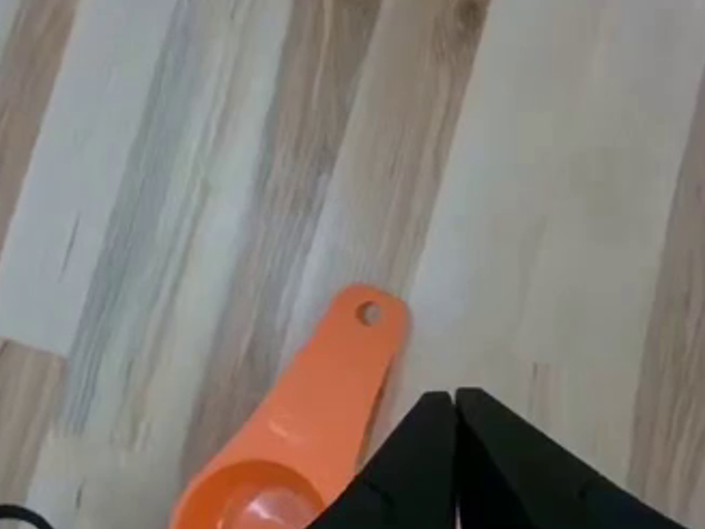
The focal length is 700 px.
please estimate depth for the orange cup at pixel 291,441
24.7 cm.
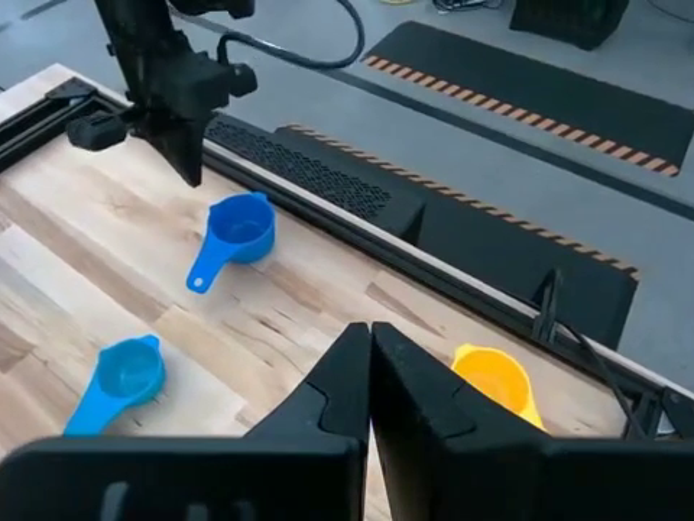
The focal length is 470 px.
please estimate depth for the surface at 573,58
236.7 cm.
